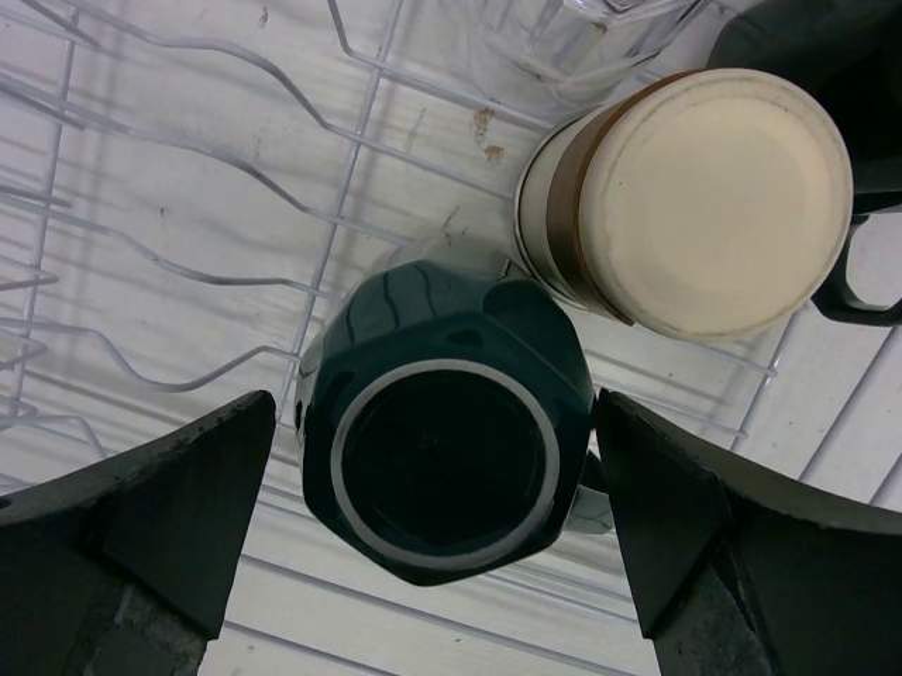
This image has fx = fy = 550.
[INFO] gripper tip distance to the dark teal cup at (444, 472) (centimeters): 3.6
